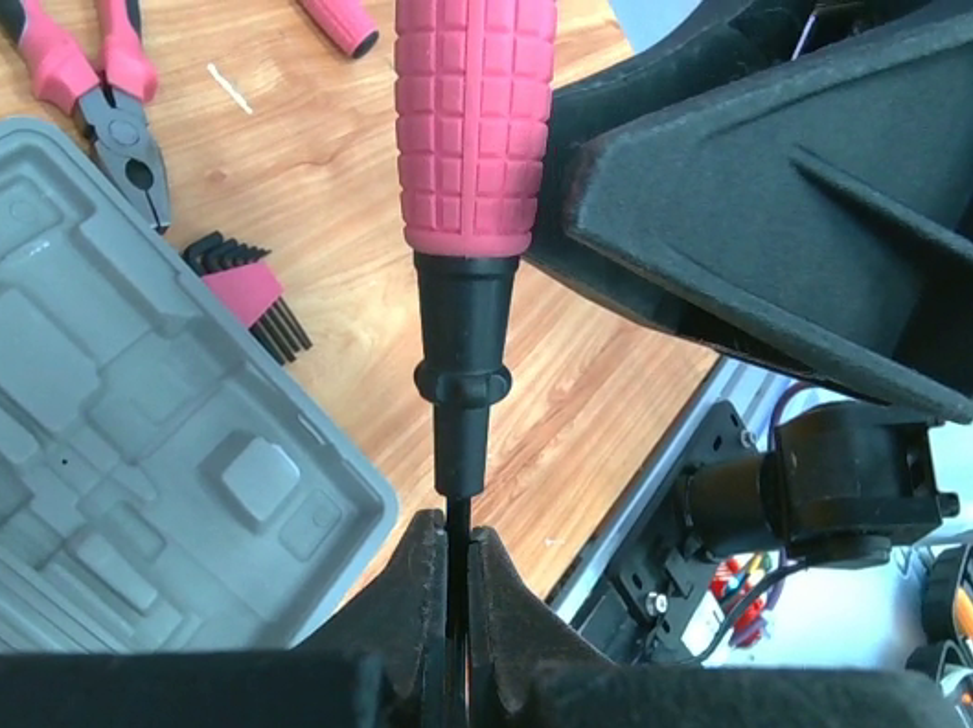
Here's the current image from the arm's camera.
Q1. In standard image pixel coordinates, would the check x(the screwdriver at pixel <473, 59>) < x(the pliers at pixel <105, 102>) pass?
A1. no

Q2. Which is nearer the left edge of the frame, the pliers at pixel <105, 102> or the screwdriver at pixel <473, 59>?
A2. the pliers

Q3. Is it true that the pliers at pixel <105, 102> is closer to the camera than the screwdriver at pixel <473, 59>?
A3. no

